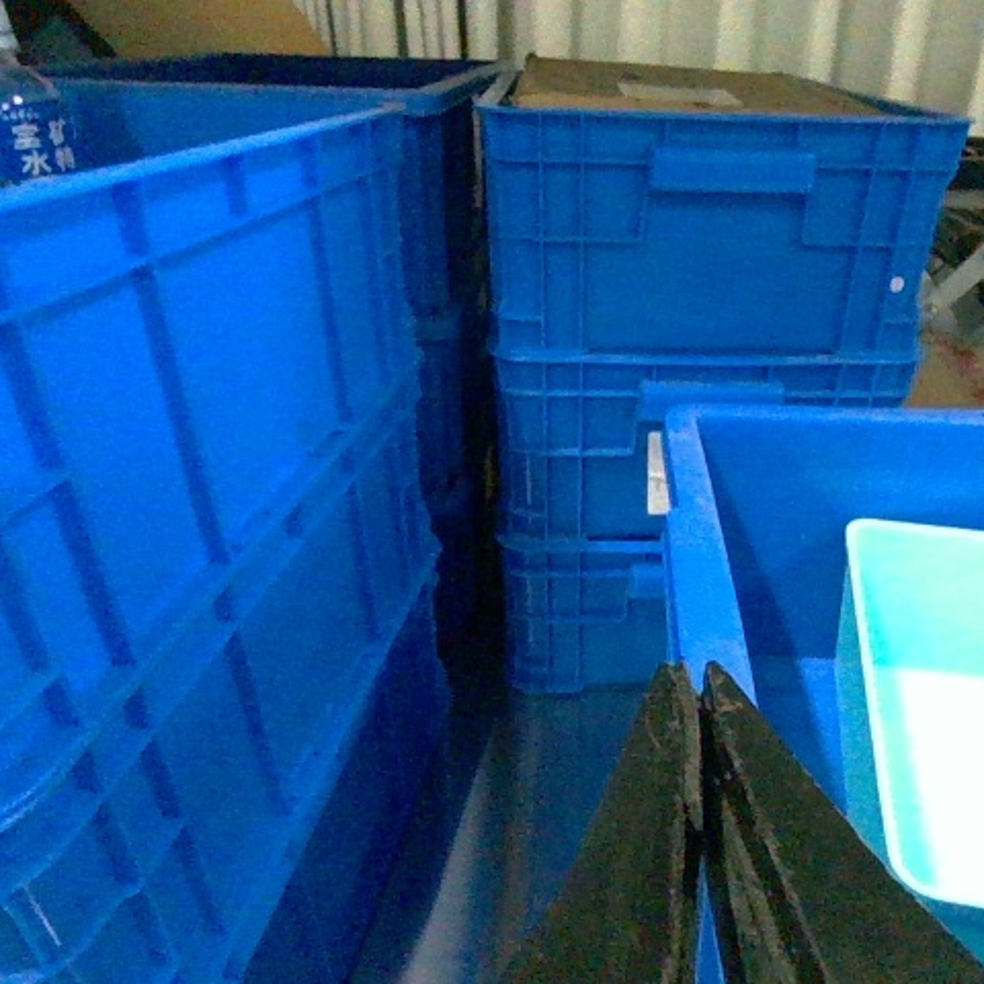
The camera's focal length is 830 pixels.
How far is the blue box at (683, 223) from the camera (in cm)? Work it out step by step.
Actual size ≈ 29.9 cm
Opposite edges: (488, 211), (931, 240)
Size in the image = √((931 − 488)² + (240 − 211)²) = 444 px
Distance = focal length × actual size / size in the image = 830 × 29.9 / 444 = 55.9 cm
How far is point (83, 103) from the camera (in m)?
0.541
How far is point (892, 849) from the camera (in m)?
0.292
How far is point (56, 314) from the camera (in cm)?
24.4
